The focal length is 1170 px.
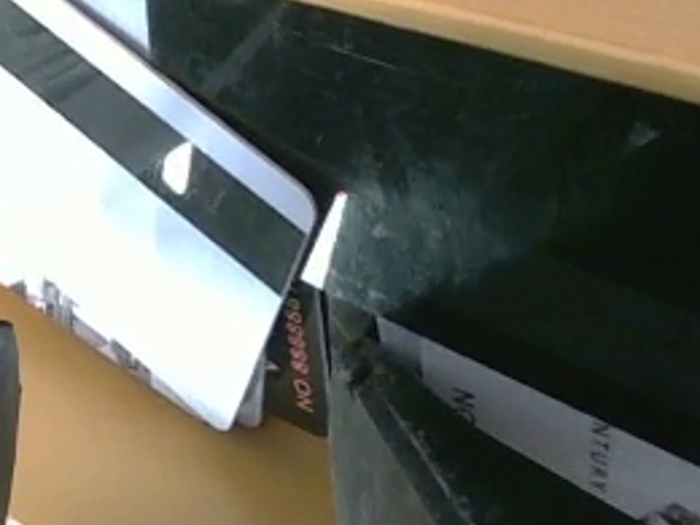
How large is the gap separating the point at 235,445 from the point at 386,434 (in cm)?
6.4

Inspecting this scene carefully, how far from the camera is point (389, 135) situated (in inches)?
4.78

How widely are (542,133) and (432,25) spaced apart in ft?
0.11

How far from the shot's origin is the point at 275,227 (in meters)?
0.14

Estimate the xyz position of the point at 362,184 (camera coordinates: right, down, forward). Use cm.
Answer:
(0.1, -0.9, 12.7)

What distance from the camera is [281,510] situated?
0.16 metres

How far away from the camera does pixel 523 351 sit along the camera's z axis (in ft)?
0.42

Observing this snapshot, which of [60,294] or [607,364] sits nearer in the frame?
[607,364]

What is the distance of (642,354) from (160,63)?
61 millimetres

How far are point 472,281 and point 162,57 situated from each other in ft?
0.14

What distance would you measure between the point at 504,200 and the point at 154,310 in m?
0.06

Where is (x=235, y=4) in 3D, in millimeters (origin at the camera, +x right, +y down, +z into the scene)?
(-12, -27, 121)

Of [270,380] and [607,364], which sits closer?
[607,364]

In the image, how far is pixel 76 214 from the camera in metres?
0.16

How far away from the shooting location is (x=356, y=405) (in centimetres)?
12.0

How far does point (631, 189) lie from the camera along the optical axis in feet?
0.36

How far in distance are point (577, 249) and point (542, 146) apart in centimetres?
1.1

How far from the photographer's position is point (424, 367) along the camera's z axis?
13.9 cm

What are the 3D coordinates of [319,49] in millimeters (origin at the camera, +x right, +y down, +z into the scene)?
(-3, -22, 119)

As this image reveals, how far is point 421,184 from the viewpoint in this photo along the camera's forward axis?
123 millimetres
